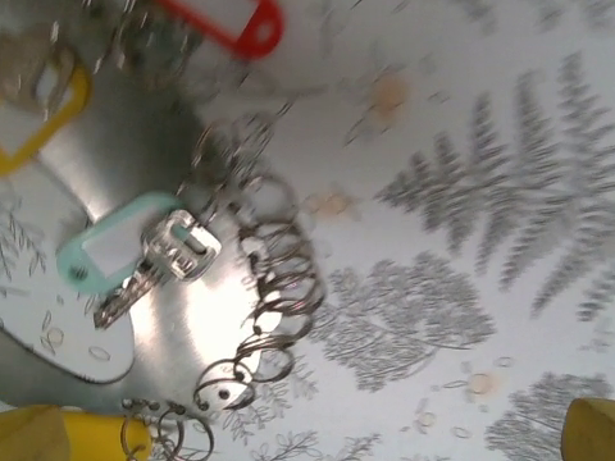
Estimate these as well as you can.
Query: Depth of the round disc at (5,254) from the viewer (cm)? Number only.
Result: 17.2
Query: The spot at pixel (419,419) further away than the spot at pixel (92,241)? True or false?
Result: True.
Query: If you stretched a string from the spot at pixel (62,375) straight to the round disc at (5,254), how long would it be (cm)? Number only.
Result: 4.9
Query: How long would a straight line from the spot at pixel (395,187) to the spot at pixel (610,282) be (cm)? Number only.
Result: 10.1
